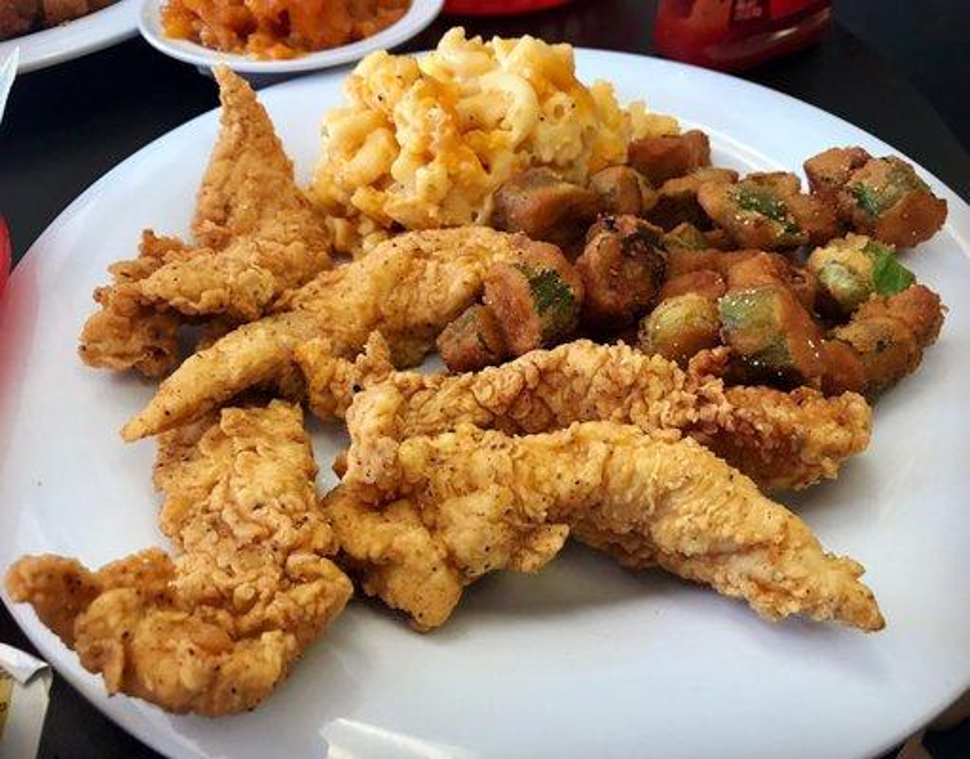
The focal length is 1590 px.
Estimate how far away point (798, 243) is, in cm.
42.9
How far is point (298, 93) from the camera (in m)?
0.510
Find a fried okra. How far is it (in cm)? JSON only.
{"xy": [767, 211], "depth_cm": 42.8}
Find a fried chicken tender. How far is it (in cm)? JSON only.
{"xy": [602, 391], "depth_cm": 38.0}
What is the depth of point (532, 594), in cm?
36.8
